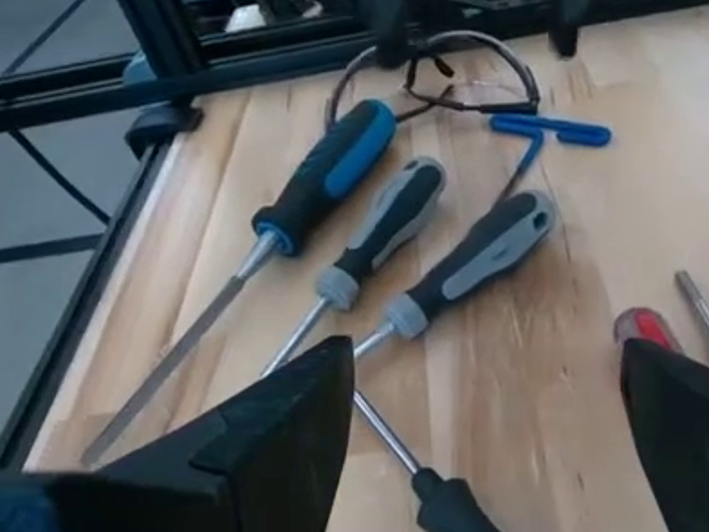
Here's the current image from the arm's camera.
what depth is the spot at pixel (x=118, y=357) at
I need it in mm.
The camera depth at the spot at pixel (x=118, y=357) is 315 mm.
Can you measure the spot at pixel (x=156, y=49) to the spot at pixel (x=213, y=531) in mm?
The spot at pixel (x=213, y=531) lies at a distance from the spot at pixel (x=156, y=49) of about 493 mm.
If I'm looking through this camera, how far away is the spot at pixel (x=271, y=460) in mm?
From the lens, the spot at pixel (x=271, y=460) is about 68 mm away.
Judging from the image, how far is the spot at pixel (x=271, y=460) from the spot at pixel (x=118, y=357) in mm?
distance from the spot at pixel (x=271, y=460) to the spot at pixel (x=118, y=357) is roughly 271 mm
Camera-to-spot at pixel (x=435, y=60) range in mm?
The camera's distance to the spot at pixel (x=435, y=60) comes out to 427 mm.
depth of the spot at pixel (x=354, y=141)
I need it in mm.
From the lens, the spot at pixel (x=354, y=141) is about 351 mm away.
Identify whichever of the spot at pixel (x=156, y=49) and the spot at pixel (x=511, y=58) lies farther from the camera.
Of the spot at pixel (x=156, y=49) and the spot at pixel (x=511, y=58), the one with the larger depth is the spot at pixel (x=156, y=49).
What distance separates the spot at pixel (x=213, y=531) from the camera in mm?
The camera is separated from the spot at pixel (x=213, y=531) by 56 mm.
